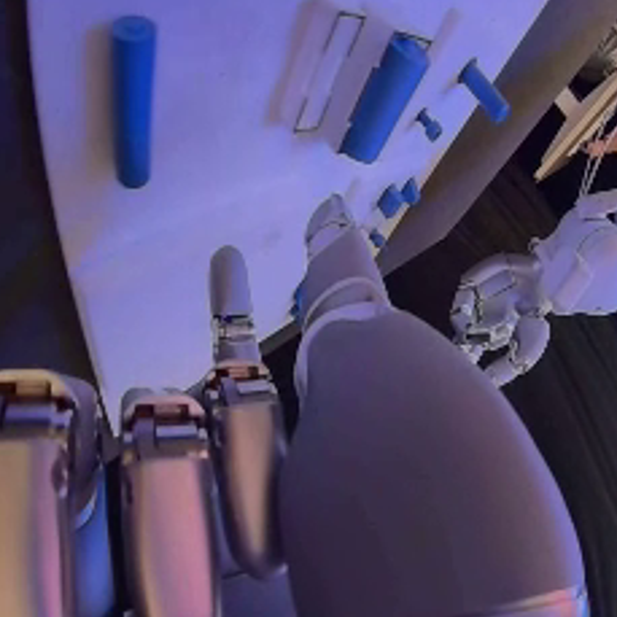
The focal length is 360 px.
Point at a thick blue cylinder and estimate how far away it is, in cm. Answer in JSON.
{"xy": [130, 36], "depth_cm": 8.3}
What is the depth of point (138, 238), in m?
0.166
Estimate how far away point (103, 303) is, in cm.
18.0
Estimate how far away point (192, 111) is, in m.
0.134
